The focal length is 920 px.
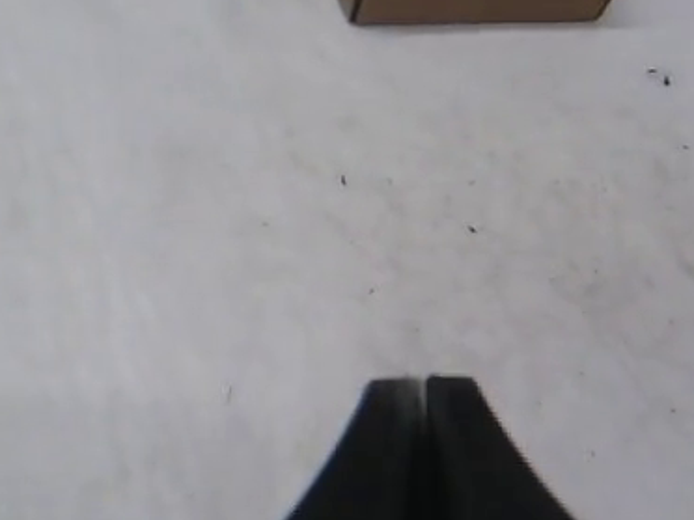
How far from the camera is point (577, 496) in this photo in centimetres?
31.1

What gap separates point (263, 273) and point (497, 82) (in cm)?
16.4

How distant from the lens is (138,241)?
326 millimetres

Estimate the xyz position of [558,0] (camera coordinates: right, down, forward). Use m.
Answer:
(0.107, -0.131, 0.454)

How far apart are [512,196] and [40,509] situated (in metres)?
0.216

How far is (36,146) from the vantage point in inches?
13.37

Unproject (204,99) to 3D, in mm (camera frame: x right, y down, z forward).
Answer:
(-57, -65, 373)

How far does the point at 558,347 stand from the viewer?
34.5 cm

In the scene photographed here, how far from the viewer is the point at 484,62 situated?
0.433 m

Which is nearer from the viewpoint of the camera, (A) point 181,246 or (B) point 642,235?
(A) point 181,246

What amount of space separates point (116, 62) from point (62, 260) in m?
0.098

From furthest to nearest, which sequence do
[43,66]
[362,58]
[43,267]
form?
[362,58]
[43,66]
[43,267]

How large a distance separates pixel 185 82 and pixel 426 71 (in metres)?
0.111

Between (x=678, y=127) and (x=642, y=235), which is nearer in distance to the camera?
(x=642, y=235)

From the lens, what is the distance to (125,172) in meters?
0.342

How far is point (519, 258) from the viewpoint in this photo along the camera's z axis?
36.7 centimetres

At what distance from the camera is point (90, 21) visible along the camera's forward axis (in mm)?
385

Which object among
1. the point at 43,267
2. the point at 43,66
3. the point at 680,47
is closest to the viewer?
the point at 43,267

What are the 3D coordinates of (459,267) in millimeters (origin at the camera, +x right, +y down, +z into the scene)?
(44, 3, 355)

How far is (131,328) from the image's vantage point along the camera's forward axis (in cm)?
30.6

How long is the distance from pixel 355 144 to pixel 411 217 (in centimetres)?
4.1

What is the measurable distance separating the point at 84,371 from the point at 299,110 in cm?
14.4

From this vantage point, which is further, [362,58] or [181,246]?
[362,58]
